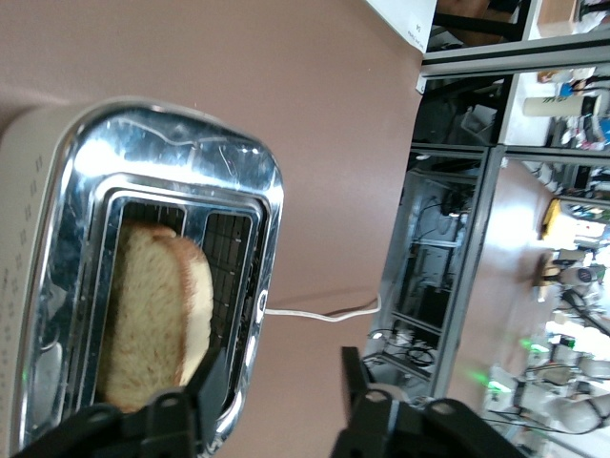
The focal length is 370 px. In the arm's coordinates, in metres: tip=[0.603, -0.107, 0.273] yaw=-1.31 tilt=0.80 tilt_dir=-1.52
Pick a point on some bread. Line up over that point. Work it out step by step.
Bread: at (155, 343)
Where the gripper would land: (212, 320)
Offset right in the picture: about -0.027 m
Offset up in the picture: about -0.008 m
Picture right, in the arm's axes = (cos(yaw), sin(yaw)) = (cos(-1.31), sin(-1.31)) = (0.258, -0.966)
Picture up, in the arm's axes = (-sin(yaw), cos(yaw)) = (0.966, 0.258)
Move = offset right * picture right + offset up * picture up = -0.027 * (0.258, -0.966) + (-0.008) * (0.966, 0.258) = (-0.015, 0.024) m
New position = tip + move = (0.603, -0.107) + (-0.015, 0.024) = (0.588, -0.083) m
Distance to move = sqrt((-0.015)^2 + 0.024^2) = 0.028 m
Lined up to begin with (within 0.02 m)? 0.028 >= 0.02, so no
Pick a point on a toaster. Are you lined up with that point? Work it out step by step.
Toaster: at (86, 169)
Where the gripper would land: (212, 320)
Offset right in the picture: about -0.042 m
Offset up in the picture: about 0.084 m
Picture right, in the arm's axes = (cos(yaw), sin(yaw)) = (cos(-1.31), sin(-1.31)) = (0.258, -0.966)
Picture up, in the arm's axes = (-sin(yaw), cos(yaw)) = (0.966, 0.258)
Move = offset right * picture right + offset up * picture up = -0.042 * (0.258, -0.966) + 0.084 * (0.966, 0.258) = (0.070, 0.062) m
New position = tip + move = (0.603, -0.107) + (0.070, 0.062) = (0.673, -0.045) m
Distance to move = sqrt(0.070^2 + 0.062^2) = 0.094 m
Lined up (within 0.02 m)? 0.094 >= 0.02, so no
